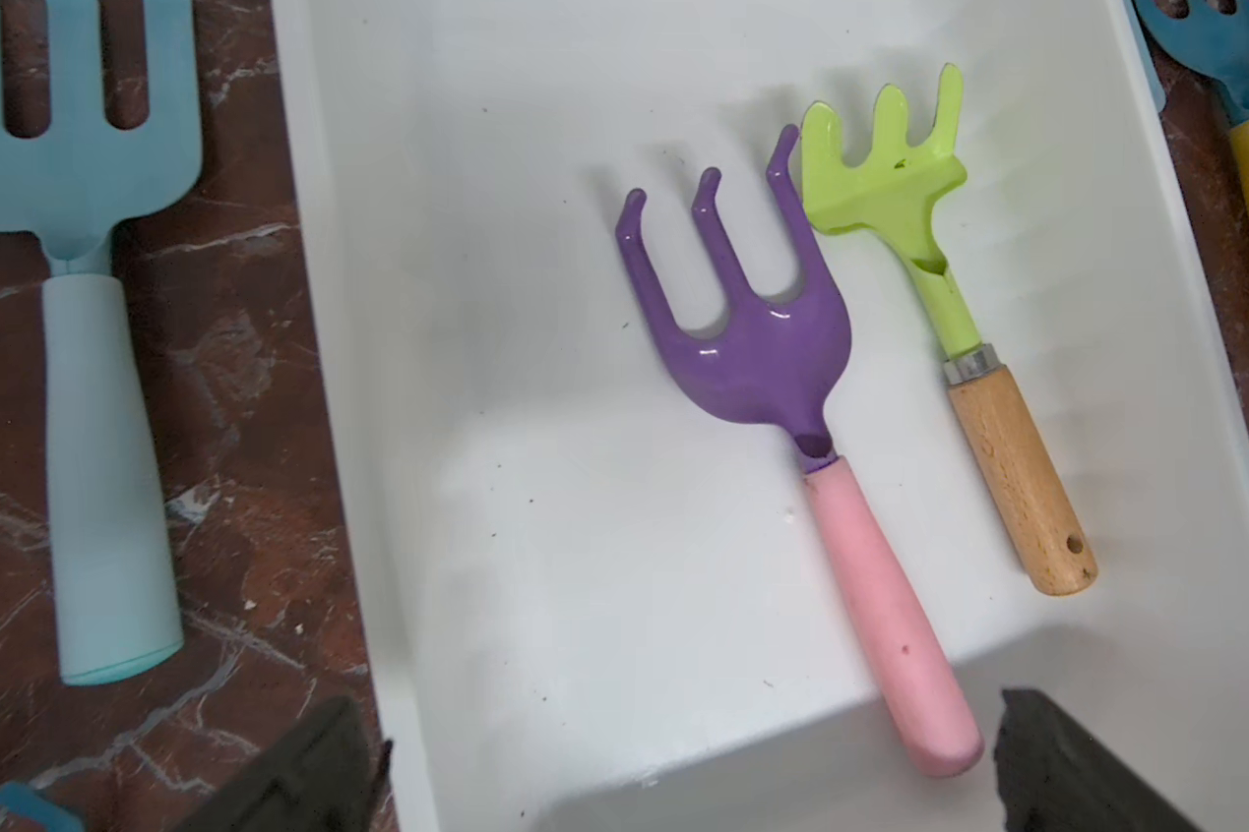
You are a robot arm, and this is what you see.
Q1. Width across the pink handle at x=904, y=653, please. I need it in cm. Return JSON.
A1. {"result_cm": 2}

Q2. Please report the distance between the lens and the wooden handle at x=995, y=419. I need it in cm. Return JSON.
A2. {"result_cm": 24}

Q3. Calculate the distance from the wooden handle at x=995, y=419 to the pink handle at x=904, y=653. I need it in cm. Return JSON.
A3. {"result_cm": 8}

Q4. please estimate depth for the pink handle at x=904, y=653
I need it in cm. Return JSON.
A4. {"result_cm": 22}

